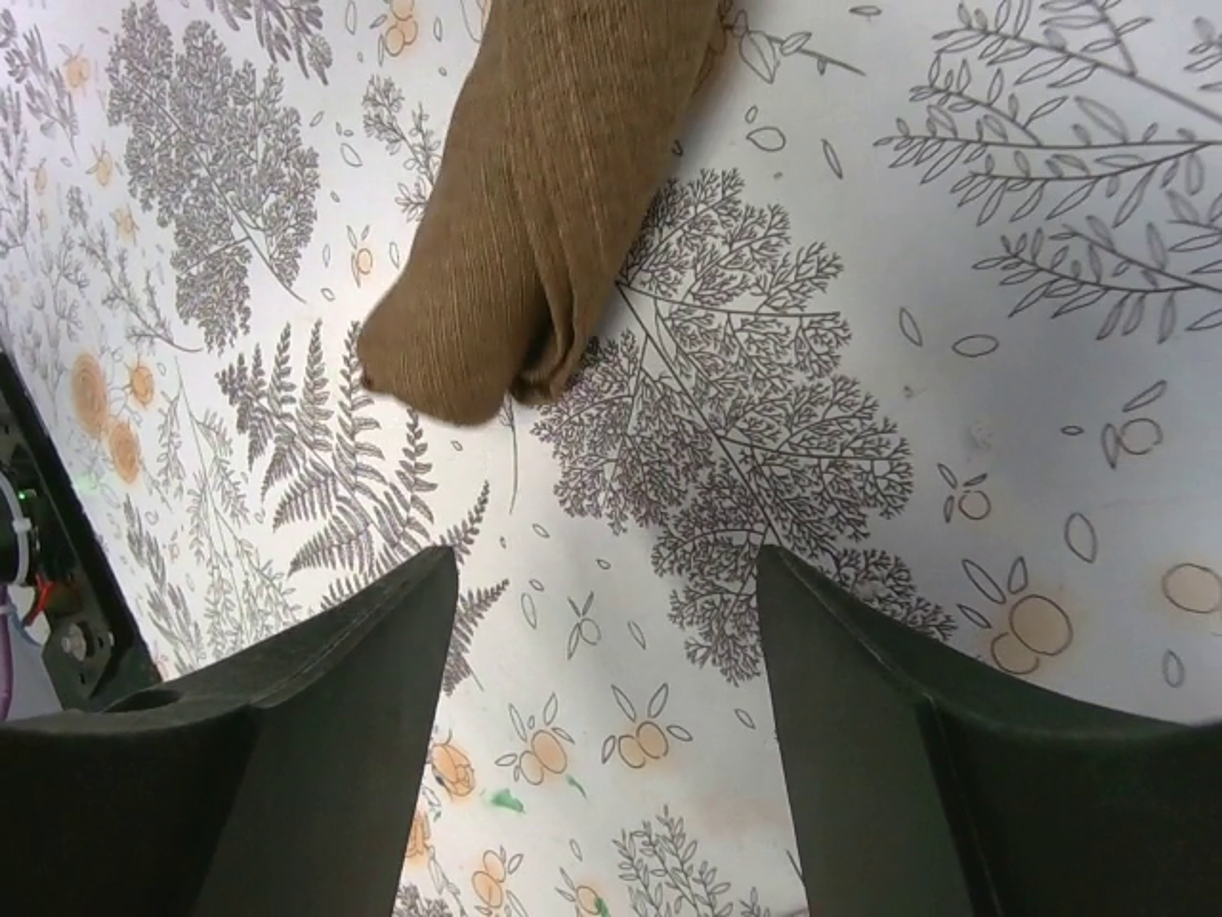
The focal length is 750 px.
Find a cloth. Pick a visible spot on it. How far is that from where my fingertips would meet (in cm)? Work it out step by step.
Where the fingertips would meet: pixel (604, 563), depth ≈ 14.9 cm
Cloth: pixel (579, 86), depth ≈ 14.2 cm
Ahead = object depth − fingertip depth = 14.2 − 14.9 = -0.7 cm
Right of the fingertips ≈ -0.5 cm
Down from the fingertips ≈ -9.1 cm
Total distance = √(ahead² + right² + down²) = √((-0.7)² + (-0.5)² + (-9.1)²) = 9.1 cm
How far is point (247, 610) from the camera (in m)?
0.30
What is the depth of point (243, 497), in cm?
28.8
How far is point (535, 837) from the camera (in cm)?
21.9
